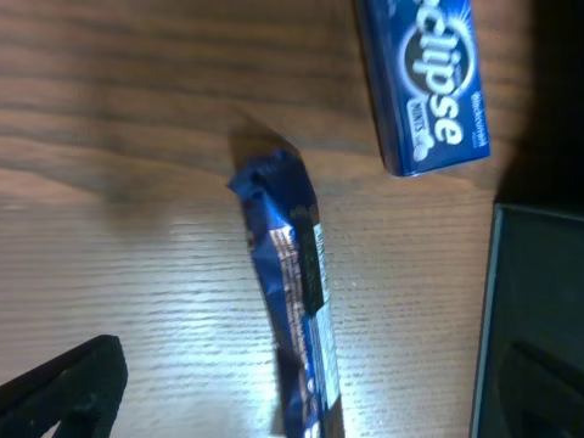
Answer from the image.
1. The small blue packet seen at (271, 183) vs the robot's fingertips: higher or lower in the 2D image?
higher
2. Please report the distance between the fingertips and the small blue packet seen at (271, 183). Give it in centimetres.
7
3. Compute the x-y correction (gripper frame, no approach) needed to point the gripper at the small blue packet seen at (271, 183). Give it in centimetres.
left: 1 / up: 2
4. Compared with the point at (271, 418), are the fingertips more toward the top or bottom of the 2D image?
top
